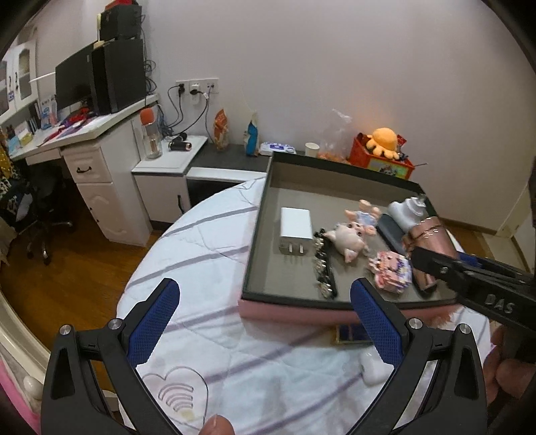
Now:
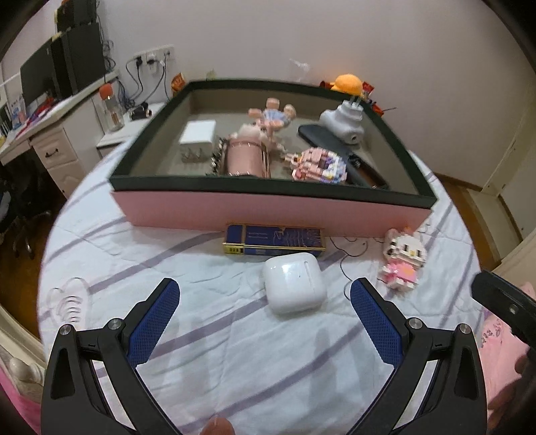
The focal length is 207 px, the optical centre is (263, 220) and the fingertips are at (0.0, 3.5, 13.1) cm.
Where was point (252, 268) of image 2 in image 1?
[352, 354]
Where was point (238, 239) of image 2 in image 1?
[347, 337]
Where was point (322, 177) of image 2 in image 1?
[398, 283]
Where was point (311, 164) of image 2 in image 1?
[391, 272]
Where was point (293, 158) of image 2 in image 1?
[376, 264]
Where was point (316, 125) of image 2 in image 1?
[385, 214]
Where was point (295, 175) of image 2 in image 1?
[378, 281]
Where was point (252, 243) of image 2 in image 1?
[357, 339]
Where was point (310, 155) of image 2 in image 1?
[389, 262]
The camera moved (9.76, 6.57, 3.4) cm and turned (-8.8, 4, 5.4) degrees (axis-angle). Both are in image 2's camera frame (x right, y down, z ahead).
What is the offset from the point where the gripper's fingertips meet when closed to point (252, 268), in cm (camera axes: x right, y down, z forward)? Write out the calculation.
In image 1: (352, 354)
Lens distortion: too large to triangulate
Depth by eye ≈ 15.5 cm
Right of the camera = (x - centre x) * depth / focal length = (252 - 263) * 15.5 / 207 = -0.8 cm
Down from the camera = (y - centre y) * depth / focal length = (268 - 220) * 15.5 / 207 = 3.6 cm
Offset = (right, down, depth) - fingertips = (-0.8, 3.6, 15.5) - (0.0, 3.5, 13.1) = (-0.8, 0.1, 2.4) cm
If I closed now, would that point be between the fingertips? no
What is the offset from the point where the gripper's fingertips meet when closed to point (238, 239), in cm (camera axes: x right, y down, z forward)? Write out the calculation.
In image 1: (347, 337)
Lens distortion: too large to triangulate
Depth by eye ≈ 15.5 cm
Right of the camera = (x - centre x) * depth / focal length = (238 - 263) * 15.5 / 207 = -1.9 cm
Down from the camera = (y - centre y) * depth / focal length = (239 - 220) * 15.5 / 207 = 1.4 cm
Offset = (right, down, depth) - fingertips = (-1.9, 1.4, 15.5) - (0.0, 3.5, 13.1) = (-1.9, -2.1, 2.4) cm
If I closed now, would that point be between the fingertips? no
